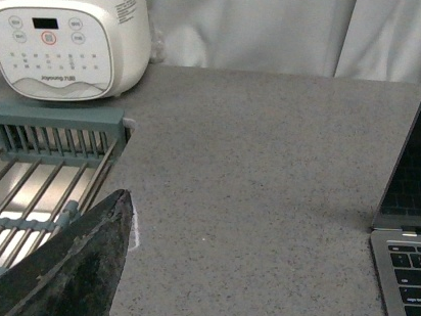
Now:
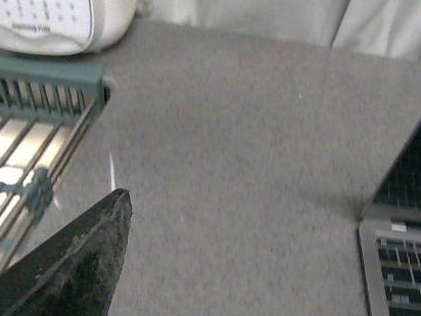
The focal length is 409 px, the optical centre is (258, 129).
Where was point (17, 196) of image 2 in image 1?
[49, 233]
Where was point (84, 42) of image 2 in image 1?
[105, 87]
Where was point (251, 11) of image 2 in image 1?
[256, 50]
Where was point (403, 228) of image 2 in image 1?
[413, 235]
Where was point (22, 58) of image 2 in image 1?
[50, 107]
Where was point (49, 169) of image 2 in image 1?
[78, 203]
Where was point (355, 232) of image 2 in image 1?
[367, 242]
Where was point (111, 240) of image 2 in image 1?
on the gripper
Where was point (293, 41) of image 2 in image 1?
[298, 74]
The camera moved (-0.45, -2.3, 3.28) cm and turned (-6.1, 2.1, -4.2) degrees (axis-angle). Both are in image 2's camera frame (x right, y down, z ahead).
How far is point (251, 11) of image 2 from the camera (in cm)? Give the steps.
Same point in image 1: (256, 50)
Lens distortion: small
Corrected for the turn = (256, 50) rotated by (6.1, -2.1, 4.2) degrees = (248, 3)
Parallax in y = 3 - 11 = -8 px, too small to triangulate
Depth by eye ~ 64.9 cm
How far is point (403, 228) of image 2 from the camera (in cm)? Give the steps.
Same point in image 1: (413, 235)
Lens distortion: small
Corrected for the turn = (413, 235) rotated by (6.1, -2.1, 4.2) degrees = (387, 199)
Parallax in y = 199 - 228 = -29 px
Pixels from centre = 199 - 129 = 70 px
Depth = (focal length * move down - pixels from centre * move ahead) / parallax = (409 * (-2.3) - 70 * 3.28) / (-29) = (-940.7 - 229.6) / (-29) = -1170.3 / (-29) = 40.4 cm
